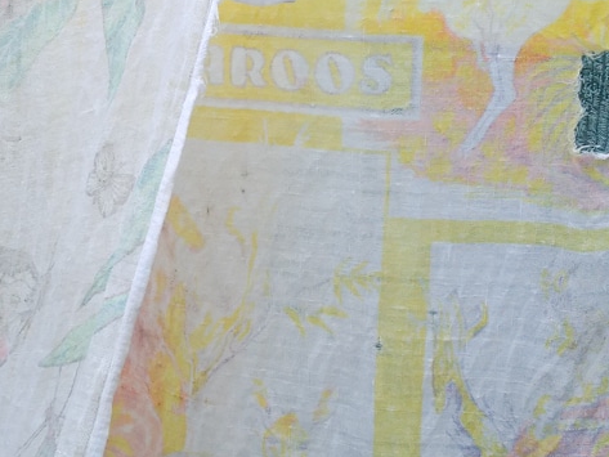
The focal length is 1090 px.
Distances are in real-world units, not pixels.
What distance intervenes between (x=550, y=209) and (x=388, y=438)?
22cm

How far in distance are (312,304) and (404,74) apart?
0.19 m

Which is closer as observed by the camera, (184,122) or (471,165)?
(184,122)

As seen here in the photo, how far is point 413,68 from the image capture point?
834mm

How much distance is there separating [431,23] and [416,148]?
0.10m

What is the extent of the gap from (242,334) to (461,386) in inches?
6.9

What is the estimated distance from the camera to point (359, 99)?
33.0 inches

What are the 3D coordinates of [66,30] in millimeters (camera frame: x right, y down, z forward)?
(-161, -134, 728)

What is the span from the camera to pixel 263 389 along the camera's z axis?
2.87 ft

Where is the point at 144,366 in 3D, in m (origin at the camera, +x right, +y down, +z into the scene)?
(-0.13, 0.11, 0.89)

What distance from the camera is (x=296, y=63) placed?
2.75 feet

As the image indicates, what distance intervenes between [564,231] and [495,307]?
78mm

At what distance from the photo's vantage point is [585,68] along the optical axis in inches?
32.6

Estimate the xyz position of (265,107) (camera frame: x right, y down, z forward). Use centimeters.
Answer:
(-3, -9, 85)

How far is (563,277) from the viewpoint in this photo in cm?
84

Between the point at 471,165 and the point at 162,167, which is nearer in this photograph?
the point at 162,167

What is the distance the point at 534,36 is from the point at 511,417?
29 centimetres

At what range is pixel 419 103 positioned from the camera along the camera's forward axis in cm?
84

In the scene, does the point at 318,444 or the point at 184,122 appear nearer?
the point at 184,122

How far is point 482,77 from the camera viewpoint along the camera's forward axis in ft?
2.73

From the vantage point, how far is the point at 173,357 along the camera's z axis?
884mm
